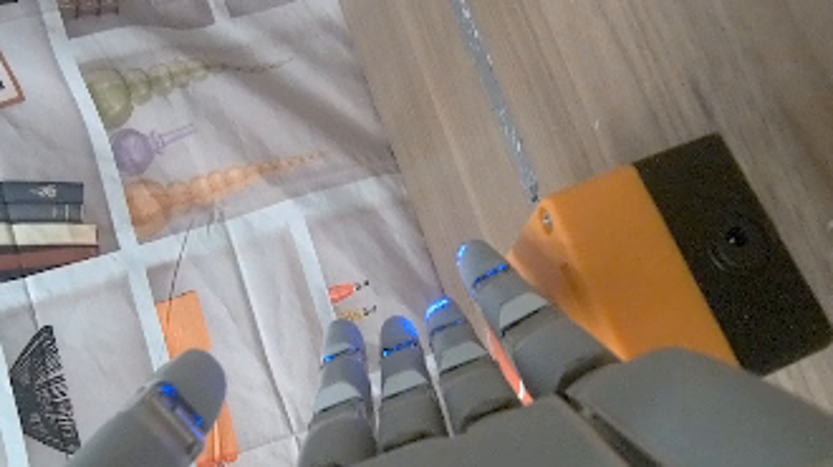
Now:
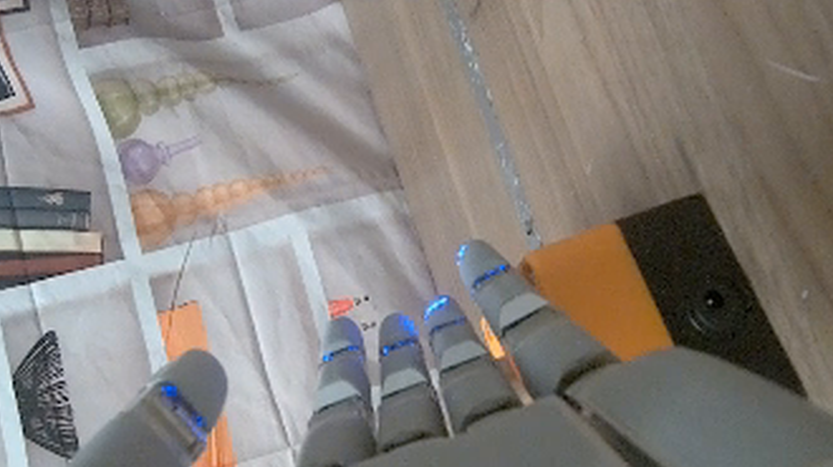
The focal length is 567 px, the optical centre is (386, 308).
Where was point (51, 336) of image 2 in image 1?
[48, 331]
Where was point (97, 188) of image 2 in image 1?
[90, 179]
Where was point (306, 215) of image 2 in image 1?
[303, 201]
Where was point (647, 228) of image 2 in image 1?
[663, 169]
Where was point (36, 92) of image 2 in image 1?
[26, 84]
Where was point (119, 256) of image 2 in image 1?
[115, 247]
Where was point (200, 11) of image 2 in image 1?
out of view
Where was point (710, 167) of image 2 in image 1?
[727, 104]
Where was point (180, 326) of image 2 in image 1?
[179, 317]
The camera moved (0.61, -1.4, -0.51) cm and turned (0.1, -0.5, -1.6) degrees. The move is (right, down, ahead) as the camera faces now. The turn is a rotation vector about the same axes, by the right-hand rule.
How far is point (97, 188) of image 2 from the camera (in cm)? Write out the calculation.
In image 1: (90, 179)
Lens distortion: small, but non-square pixels can throw off triangulation
Depth: about 56.9 cm
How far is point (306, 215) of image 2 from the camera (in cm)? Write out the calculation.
In image 1: (303, 201)
Lens distortion: small, but non-square pixels can throw off triangulation
Depth: about 57.5 cm
